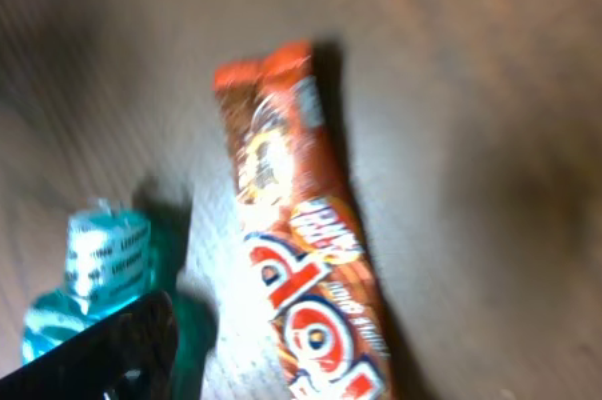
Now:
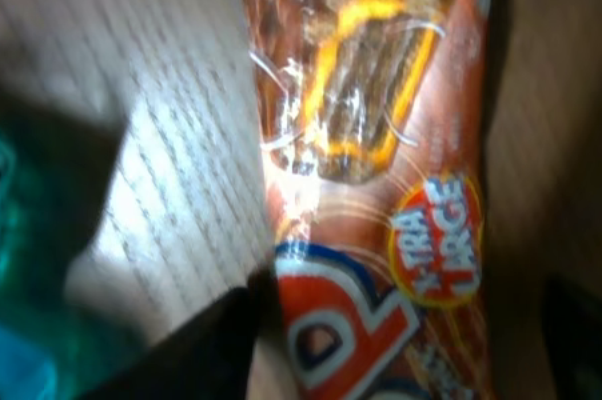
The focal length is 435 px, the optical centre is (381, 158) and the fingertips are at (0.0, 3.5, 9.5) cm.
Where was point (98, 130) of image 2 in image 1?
[182, 210]
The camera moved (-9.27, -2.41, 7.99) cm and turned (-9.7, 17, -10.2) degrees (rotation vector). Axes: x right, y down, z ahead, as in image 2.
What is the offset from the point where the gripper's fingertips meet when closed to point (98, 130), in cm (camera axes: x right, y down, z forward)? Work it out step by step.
Same point in image 1: (182, 210)
Lens distortion: small
Without the rotation = (182, 210) rotated by (9.7, -17, 10.2) degrees = (-6, 82)
Disparity in x = -6 - 98 = -104 px
Pixels from centre = -6 - 381 = -387 px
Depth = (focal length * move right - pixels from centre * move ahead) / disparity = (435 * (-9.27) - (-387) * 7.99) / (-104) = (-4032.45 - (-3092.13)) / (-104) = -940.32 / (-104) = 9.0 cm
Right of the camera = (x - centre x) * depth / focal length = (98 - 381) * 9.0 / 435 = -5.9 cm
Down from the camera = (y - centre y) * depth / focal length = (130 - 158) * 9.0 / 435 = -0.6 cm
From the fingertips = (right, down, depth) - fingertips = (-5.9, -0.6, 9.0) - (0.0, 3.5, 9.5) = (-5.9, -4.1, -0.5) cm
Between the fingers? no
